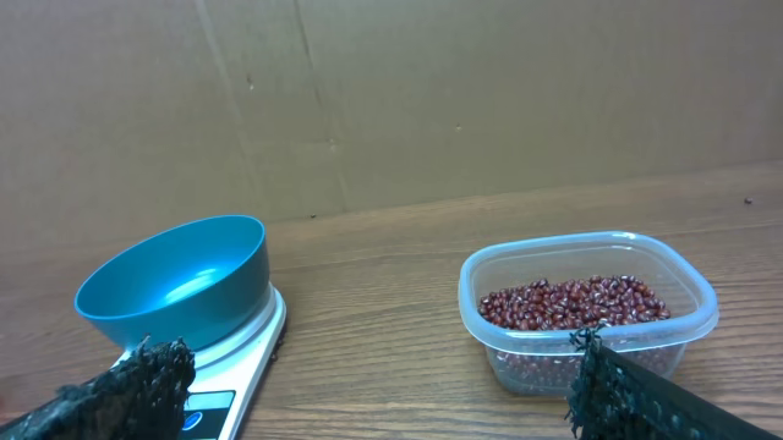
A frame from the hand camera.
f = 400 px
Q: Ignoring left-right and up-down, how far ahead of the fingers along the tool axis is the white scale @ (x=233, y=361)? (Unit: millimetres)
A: Around 189 mm.
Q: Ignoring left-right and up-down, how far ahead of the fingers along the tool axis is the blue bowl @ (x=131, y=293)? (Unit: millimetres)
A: Around 254 mm.
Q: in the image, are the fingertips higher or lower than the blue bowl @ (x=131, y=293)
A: Lower.
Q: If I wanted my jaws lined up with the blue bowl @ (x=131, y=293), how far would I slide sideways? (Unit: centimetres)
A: Left 25.9 cm.
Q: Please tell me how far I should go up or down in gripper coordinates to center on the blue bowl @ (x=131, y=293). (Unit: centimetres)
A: Down 16.2 cm.
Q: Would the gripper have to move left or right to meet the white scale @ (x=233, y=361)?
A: Left.
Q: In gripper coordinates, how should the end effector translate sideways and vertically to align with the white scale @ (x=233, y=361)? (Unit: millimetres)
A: Left 136 mm and down 185 mm.
